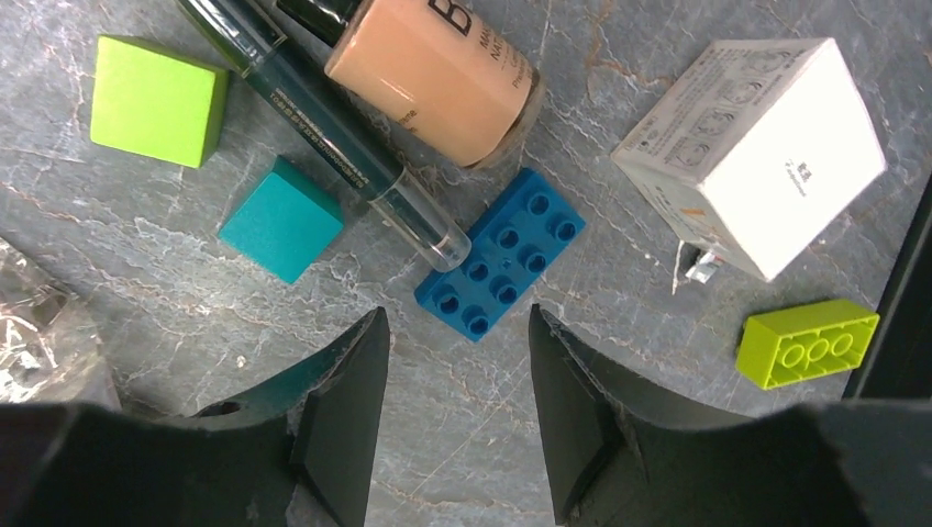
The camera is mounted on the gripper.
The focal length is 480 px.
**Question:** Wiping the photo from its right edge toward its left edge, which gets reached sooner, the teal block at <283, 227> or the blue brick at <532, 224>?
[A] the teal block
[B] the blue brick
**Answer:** [B] the blue brick

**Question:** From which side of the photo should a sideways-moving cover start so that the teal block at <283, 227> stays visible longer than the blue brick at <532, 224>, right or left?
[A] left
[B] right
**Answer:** [B] right

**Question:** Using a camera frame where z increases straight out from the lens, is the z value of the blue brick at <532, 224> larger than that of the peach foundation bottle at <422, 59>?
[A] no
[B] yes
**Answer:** [B] yes

